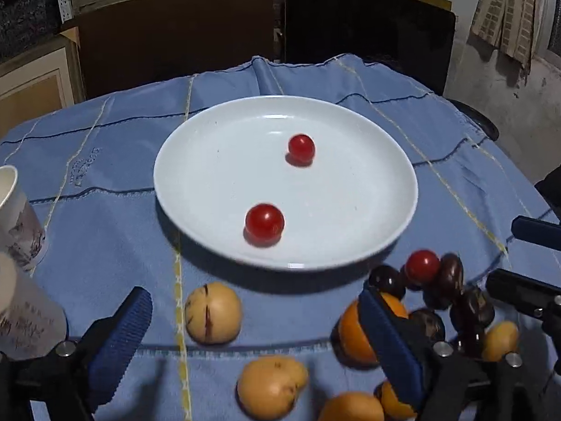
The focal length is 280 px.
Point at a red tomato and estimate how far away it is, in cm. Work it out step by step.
Pixel: (264, 220)
Edge pixels: (264, 203), (264, 243)
Apparent span = 243 − 203 = 40 px
Physical span ≈ 3.0 cm
Depth = focal length × physical span / apparent span = 280 × 3.0 / 40 = 21.0 cm
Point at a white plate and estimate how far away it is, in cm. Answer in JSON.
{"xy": [346, 205], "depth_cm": 26.0}
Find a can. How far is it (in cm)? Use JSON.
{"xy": [23, 326], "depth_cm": 12.7}
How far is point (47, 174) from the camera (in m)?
0.304
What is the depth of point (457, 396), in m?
0.046
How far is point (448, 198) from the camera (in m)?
0.276
